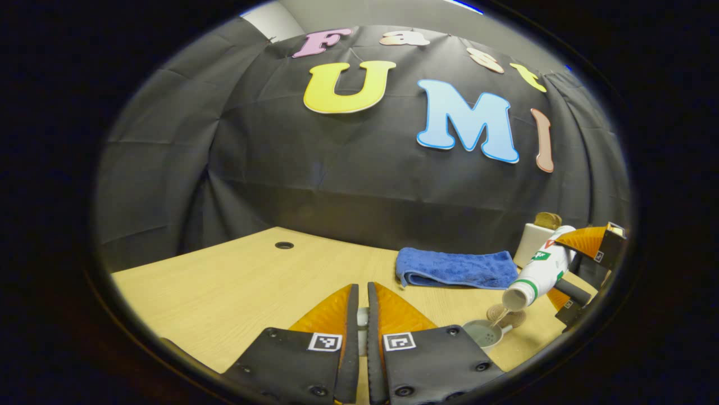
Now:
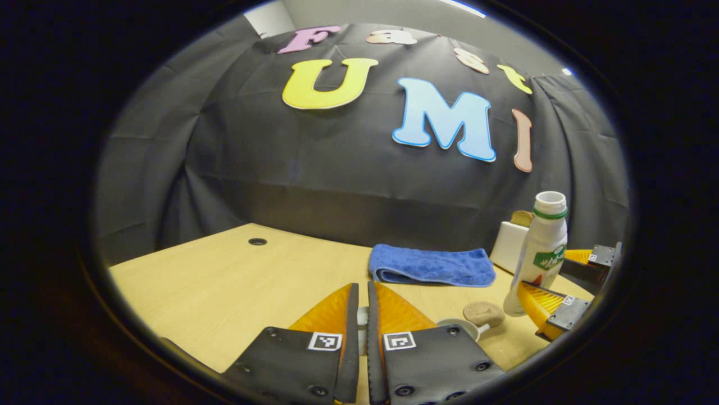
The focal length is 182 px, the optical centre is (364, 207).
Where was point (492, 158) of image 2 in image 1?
[515, 160]
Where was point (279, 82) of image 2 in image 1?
[298, 86]
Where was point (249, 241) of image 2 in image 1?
[276, 244]
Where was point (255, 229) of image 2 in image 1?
[281, 233]
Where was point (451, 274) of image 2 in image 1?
[476, 276]
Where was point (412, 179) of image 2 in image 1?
[438, 181]
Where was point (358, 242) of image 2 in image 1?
[385, 245]
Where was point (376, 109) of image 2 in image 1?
[398, 112]
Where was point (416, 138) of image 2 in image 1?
[440, 140]
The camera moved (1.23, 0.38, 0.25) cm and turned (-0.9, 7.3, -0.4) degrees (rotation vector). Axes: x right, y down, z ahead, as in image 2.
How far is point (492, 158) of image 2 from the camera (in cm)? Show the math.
In image 1: (515, 160)
Lens distortion: too large to triangulate
Depth ≈ 55.1 cm
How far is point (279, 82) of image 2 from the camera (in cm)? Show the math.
In image 1: (298, 86)
Lens distortion: too large to triangulate
Depth ≈ 54.3 cm
